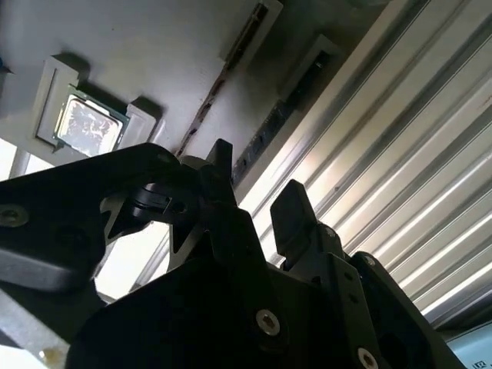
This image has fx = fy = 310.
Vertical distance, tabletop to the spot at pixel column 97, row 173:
105 mm
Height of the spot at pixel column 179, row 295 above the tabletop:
134 mm
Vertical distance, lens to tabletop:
183 mm
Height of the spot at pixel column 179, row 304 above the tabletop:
136 mm
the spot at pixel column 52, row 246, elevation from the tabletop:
133 mm
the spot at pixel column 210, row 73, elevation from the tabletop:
0 mm
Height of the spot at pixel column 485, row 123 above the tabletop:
0 mm
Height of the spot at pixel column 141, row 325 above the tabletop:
143 mm
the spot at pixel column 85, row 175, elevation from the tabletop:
107 mm
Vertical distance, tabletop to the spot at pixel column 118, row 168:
99 mm
